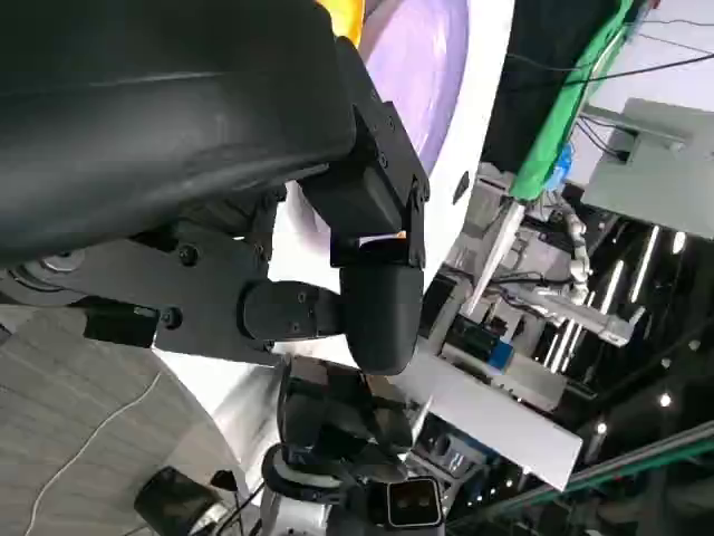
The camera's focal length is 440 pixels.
Please compare the point at (543, 507) and the point at (691, 121) and say which is nearer to the camera.
point at (691, 121)
the point at (538, 515) further than 17ft from cam
Yes or no?
No
Distance from the point at (691, 121) to the point at (533, 449) in feet? Digits only.
5.6
At what distance from the camera does the point at (533, 449) appear in feet? Digits only.
7.6
Estimate depth: the point at (503, 144). I need it in feet. Digits only.
3.1
